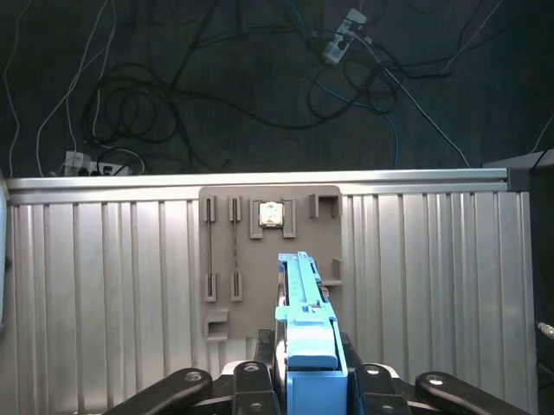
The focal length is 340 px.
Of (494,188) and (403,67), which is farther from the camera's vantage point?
(403,67)

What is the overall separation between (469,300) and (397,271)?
0.408 ft

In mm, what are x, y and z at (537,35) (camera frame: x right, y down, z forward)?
(1083, -730, 1408)

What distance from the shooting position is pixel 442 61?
4.517ft

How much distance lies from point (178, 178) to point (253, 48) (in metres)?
1.010

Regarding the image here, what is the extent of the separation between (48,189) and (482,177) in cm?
64.9

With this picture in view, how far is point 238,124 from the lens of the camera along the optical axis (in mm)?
1311

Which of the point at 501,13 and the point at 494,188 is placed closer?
the point at 494,188

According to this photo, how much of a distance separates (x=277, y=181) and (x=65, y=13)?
51.65 inches

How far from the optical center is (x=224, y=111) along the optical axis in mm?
1308

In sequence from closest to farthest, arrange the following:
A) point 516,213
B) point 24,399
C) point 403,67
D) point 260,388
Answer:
point 260,388 < point 24,399 < point 516,213 < point 403,67

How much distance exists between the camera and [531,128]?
139.8 centimetres

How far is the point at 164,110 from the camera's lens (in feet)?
4.234

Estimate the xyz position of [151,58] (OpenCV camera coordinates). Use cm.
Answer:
(-47.8, -58.2, 129.0)

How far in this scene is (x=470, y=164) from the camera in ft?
4.513

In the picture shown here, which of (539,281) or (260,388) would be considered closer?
(260,388)

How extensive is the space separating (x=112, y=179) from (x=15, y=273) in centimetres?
18.7

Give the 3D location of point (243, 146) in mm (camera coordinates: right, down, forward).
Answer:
(-127, -249, 1312)

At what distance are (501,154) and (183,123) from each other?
1.281 meters

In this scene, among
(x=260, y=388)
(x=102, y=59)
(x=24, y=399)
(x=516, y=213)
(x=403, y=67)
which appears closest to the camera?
(x=260, y=388)

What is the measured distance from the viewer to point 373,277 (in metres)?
0.518

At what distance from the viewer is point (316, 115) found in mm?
1337

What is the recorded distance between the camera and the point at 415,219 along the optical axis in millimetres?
526
